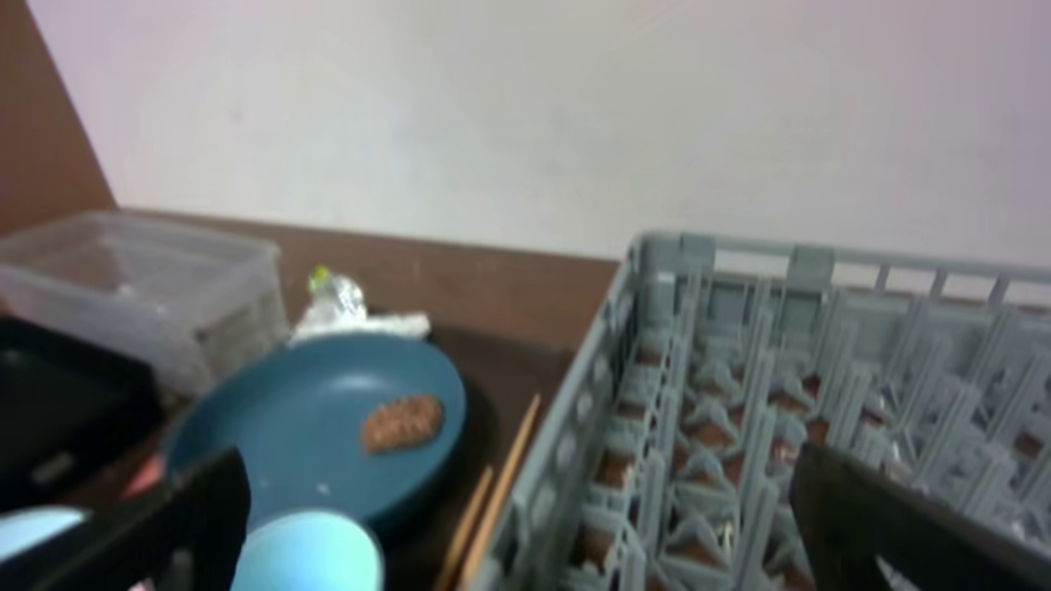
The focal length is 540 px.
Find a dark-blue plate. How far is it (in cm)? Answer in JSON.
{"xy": [286, 411], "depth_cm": 42.9}
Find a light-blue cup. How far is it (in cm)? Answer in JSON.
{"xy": [307, 552], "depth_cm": 25.2}
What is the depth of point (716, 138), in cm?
55.6
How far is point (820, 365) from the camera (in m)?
0.434
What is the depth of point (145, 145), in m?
0.853
